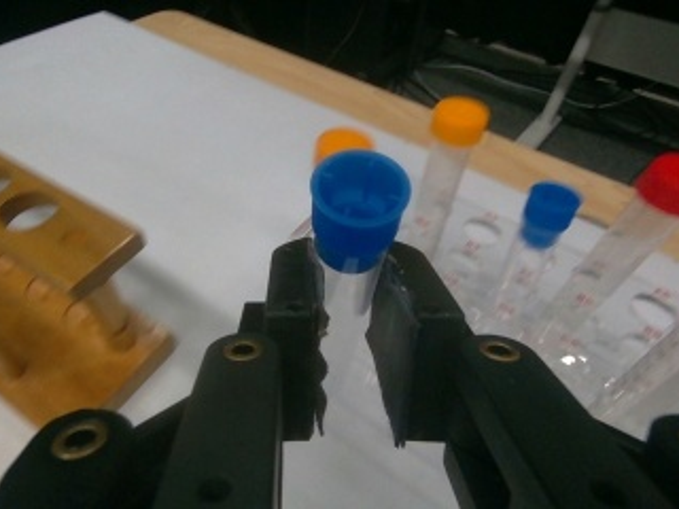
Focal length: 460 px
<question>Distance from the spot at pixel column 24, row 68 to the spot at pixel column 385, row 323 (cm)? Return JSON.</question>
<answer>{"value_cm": 48.2}</answer>
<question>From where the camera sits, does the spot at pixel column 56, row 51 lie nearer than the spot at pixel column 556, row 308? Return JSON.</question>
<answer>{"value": false}</answer>
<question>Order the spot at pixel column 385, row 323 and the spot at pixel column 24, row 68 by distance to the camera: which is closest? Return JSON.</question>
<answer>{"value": "spot at pixel column 385, row 323"}</answer>
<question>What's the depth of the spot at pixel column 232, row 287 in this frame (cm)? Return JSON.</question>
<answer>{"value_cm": 26.6}</answer>
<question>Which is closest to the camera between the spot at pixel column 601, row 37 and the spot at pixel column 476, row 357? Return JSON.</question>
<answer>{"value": "spot at pixel column 476, row 357"}</answer>
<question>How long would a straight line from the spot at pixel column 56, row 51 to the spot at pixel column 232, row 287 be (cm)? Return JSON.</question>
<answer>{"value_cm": 35.9}</answer>
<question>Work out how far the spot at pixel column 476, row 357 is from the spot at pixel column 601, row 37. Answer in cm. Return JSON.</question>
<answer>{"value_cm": 168.3}</answer>
